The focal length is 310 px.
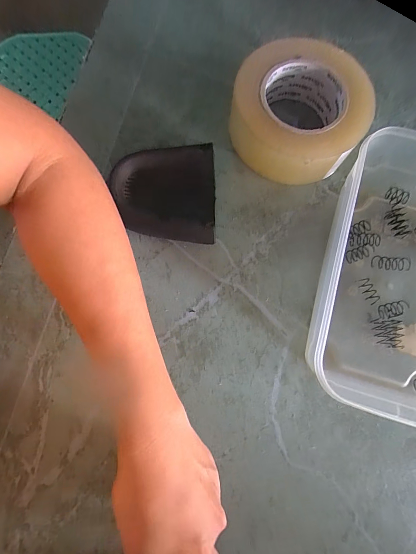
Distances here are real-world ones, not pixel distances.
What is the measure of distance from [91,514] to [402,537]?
27.1 cm

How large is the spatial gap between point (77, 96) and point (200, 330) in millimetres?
291

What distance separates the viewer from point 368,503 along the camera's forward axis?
0.897 ft

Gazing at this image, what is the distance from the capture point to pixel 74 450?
0.274 m

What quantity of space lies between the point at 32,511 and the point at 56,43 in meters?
0.892

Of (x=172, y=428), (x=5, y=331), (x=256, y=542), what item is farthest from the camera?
(x=5, y=331)

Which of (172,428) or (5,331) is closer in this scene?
(172,428)

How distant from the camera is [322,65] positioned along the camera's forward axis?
32.1 cm

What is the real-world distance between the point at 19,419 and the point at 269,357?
0.772ft

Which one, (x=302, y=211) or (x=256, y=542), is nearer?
(x=256, y=542)

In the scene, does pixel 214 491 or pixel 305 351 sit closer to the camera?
pixel 214 491

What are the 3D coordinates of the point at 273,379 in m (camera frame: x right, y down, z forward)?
(0.062, 0.097, 0.292)

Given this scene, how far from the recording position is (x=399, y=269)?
12.25 inches

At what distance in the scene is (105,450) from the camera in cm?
27.5

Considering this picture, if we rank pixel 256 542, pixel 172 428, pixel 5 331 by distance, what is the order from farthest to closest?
pixel 5 331, pixel 256 542, pixel 172 428

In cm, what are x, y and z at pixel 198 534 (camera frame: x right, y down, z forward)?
(-0.6, 15.6, 18.7)

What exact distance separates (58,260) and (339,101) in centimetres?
31.1

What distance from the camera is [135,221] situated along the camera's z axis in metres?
0.297

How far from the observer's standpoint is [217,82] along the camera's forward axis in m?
0.387

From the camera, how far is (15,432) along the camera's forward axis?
0.276 meters

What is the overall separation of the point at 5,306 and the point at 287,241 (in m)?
0.288

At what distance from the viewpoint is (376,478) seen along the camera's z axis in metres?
0.278

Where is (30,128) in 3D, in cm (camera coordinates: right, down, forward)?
(-10.7, -9.0, 18.6)
